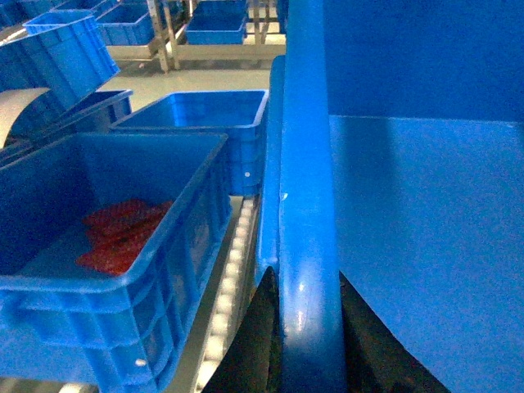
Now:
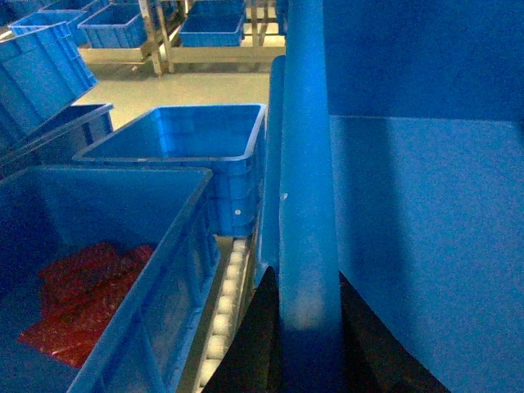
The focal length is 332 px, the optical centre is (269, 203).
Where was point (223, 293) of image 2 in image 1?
[236, 235]
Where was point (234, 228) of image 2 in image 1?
[244, 189]
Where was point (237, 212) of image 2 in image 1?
[247, 174]
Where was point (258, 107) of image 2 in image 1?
[262, 93]
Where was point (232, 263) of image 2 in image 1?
[242, 215]
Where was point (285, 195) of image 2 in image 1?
moved
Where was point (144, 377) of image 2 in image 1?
[184, 268]
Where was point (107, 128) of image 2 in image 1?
[127, 110]
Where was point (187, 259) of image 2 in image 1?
[210, 197]
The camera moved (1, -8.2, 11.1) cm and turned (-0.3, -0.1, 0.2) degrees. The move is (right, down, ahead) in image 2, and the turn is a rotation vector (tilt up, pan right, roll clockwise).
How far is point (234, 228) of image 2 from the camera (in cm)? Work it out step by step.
Same point in image 1: (244, 189)
Lens distortion: small
Without the rotation = (244, 189) rotated by (0.3, 0.1, -0.2) degrees = (245, 187)
Disparity in y = 187 - 228 = -41 px
Pixels from centre = 187 - 203 = -16 px
Depth = (focal length * move down - pixels from centre * move ahead) / disparity = (332 * (-8.2) - (-16) * 11.1) / (-41) = (-2722.4 - (-177.6)) / (-41) = -2544.8 / (-41) = 62.1 cm
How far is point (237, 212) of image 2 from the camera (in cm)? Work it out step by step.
Same point in image 1: (247, 174)
Lens distortion: small
Without the rotation = (247, 174) rotated by (0.3, 0.1, -0.2) degrees = (247, 172)
Disparity in y = 172 - 212 = -40 px
Pixels from centre = 172 - 203 = -31 px
Depth = (focal length * move down - pixels from centre * move ahead) / disparity = (332 * (-8.2) - (-31) * 11.1) / (-40) = (-2722.4 - (-344.1)) / (-40) = -2378.3 / (-40) = 59.5 cm
